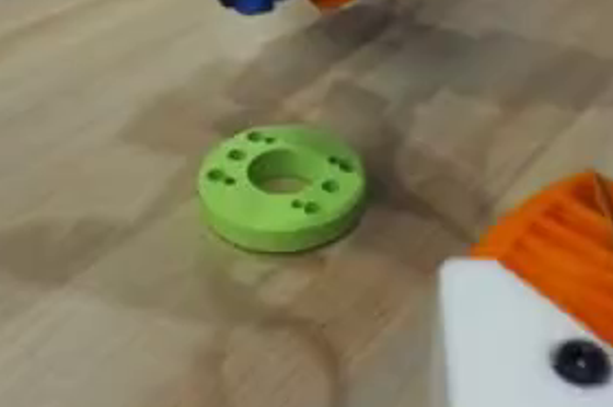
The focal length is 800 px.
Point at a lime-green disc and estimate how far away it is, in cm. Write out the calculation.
Position in the image: (281, 187)
Edges: (198, 189), (364, 189)
Size in pixels = 364 - 198 = 166 px
Physical size ≈ 8.5 cm
Distance from the camera = focal length · physical size / size in pixels = 800 · 8.5 / 166 = 41.0 cm
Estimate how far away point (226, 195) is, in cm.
40.5
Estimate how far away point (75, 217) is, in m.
0.41
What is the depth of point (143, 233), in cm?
40.8
